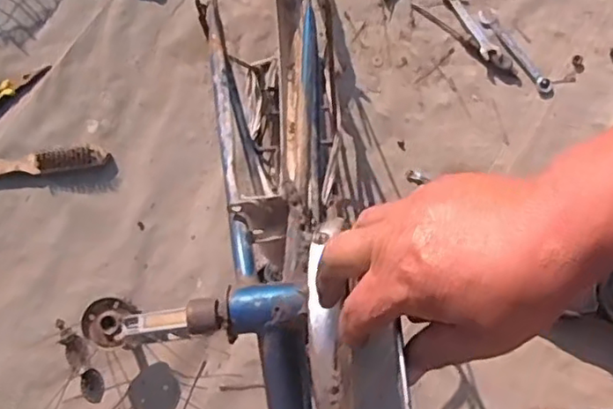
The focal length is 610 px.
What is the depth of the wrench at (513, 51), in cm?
116.2
